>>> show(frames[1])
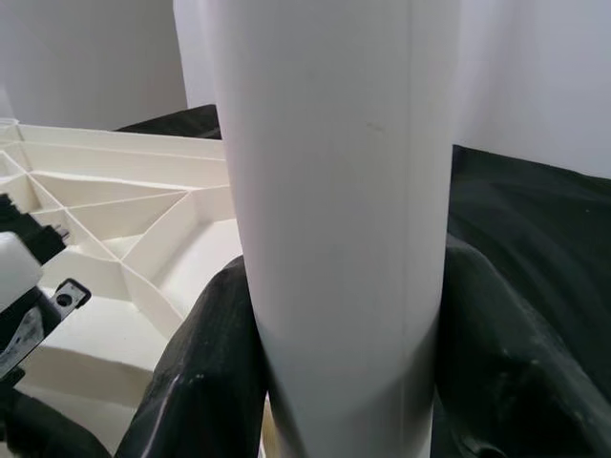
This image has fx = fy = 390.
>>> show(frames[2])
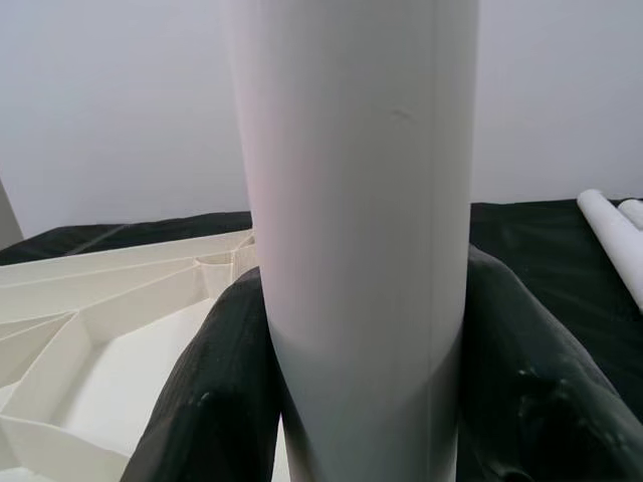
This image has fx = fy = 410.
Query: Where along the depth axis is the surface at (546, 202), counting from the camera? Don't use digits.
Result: four hundred ninety-four millimetres
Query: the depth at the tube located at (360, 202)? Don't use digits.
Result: fifty-six millimetres
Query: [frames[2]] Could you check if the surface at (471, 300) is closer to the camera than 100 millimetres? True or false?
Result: true
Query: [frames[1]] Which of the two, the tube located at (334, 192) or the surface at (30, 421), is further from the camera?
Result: the surface at (30, 421)
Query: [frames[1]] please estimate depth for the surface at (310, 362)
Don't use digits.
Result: sixty-four millimetres
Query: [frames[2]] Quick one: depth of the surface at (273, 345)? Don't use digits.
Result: sixty-nine millimetres
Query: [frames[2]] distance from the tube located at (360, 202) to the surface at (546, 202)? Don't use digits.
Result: five hundred fourteen millimetres
